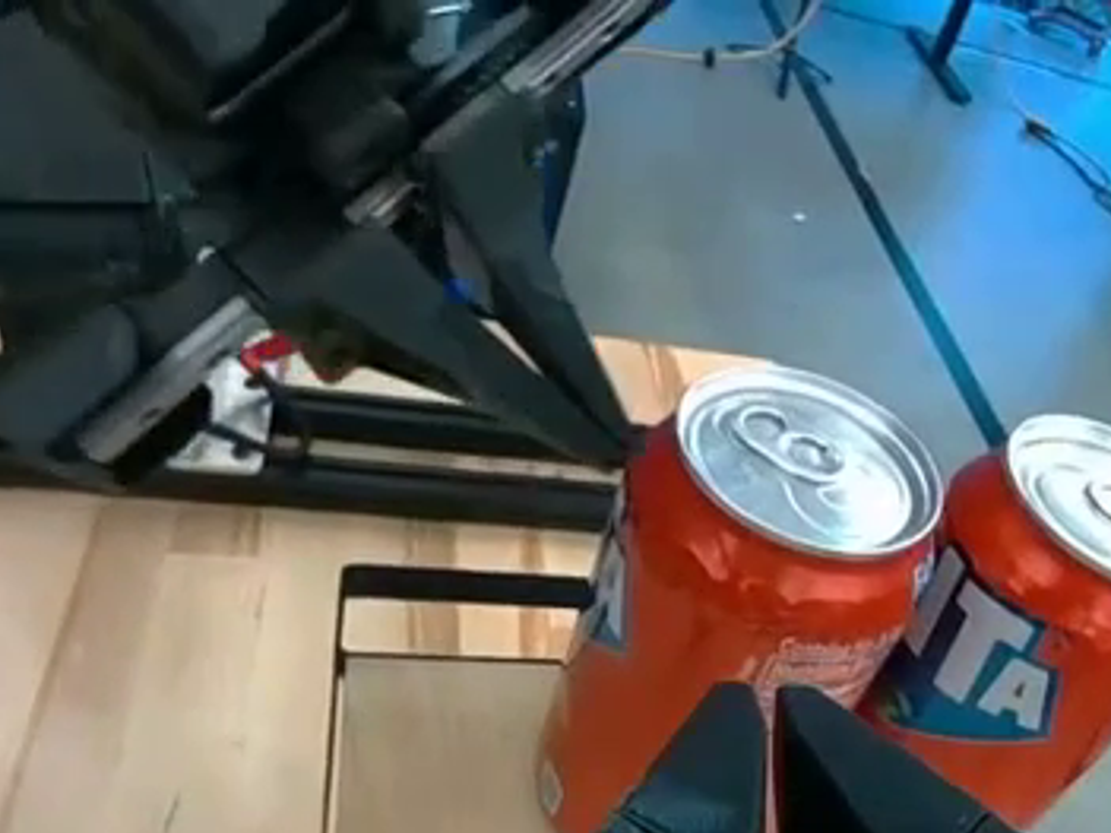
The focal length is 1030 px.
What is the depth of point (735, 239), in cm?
272.4
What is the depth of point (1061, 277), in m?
3.134
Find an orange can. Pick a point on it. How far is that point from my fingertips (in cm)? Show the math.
Where the fingertips would meet: pixel (787, 735), depth ≈ 10.9 cm
Orange can: pixel (764, 555), depth ≈ 18.3 cm
Forward = object depth − fingertip depth = 18.3 − 10.9 = 7.4 cm
Right of the fingertips ≈ 0.3 cm
Down from the fingertips ≈ -1.9 cm
Straight-line distance = √(forward² + right² + down²) = √(7.4² + 0.3² + (-1.9)²) = 7.6 cm
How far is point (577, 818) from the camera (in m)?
0.251
